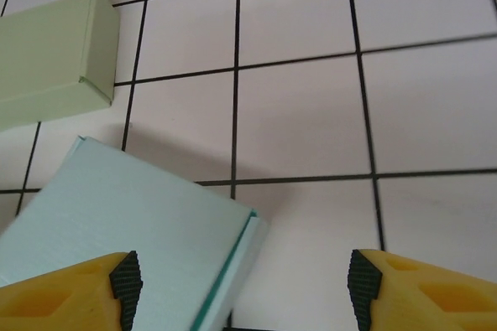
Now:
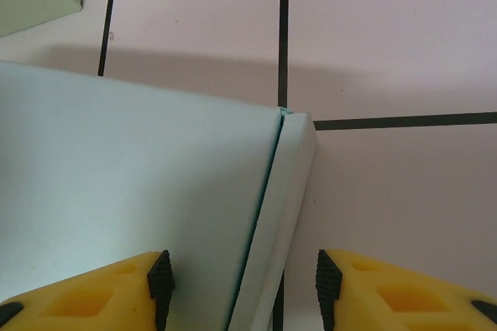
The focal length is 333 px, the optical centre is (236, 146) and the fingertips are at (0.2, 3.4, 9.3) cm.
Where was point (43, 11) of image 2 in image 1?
[84, 107]
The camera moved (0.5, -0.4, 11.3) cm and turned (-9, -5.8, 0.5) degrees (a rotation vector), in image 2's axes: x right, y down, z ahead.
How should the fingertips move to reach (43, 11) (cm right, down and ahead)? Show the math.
In image 1: (84, 107)
Lens distortion: small
Without the rotation = (84, 107) rotated by (9, 5.8, -0.5) degrees = (119, 56)
Parallax in x = 119 - 43 = 76 px
Pixels from centre = 119 - 236 = -117 px
Depth = (focal length × move right - pixels from centre × move ahead) / parallax = (333 × 0.5 - (-117) × 11.3) / 76 = (166.5 - (-1322.1)) / 76 = 1488.6 / 76 = 19.6 cm
Right of the camera ≈ -11.5 cm
Down from the camera ≈ -8.1 cm
From the fingertips = (right, down, depth) - fingertips = (-11.5, -8.1, 19.6) - (0.2, 3.4, 9.3) = (-11.7, -11.5, 10.3) cm
If I closed now, would that point be between the fingertips? no
